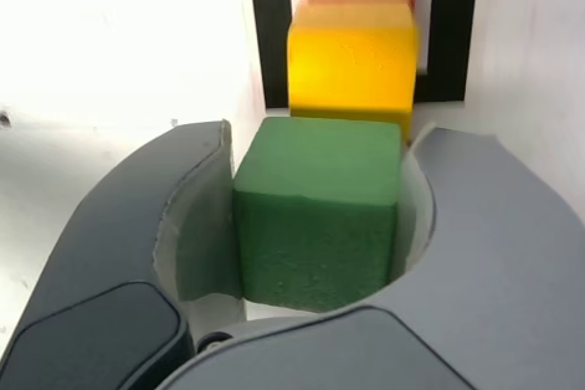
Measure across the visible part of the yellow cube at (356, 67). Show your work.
Actual span ≈ 3.9 cm
Opposite edges: (288, 67), (415, 67)
Span in the image = 415 − 288 = 127 px
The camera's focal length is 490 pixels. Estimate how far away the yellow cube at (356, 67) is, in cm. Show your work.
Distance from the camera = focal length × actual span ÷ span in the image = 490 × 3.9 ÷ 127 = 15.0 cm
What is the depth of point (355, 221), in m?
0.12
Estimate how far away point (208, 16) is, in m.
0.24
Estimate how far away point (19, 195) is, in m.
0.33
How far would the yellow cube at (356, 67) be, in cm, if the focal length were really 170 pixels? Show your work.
Distance from the camera = focal length × actual span ÷ span in the image = 170 × 3.9 ÷ 127 = 5.2 cm
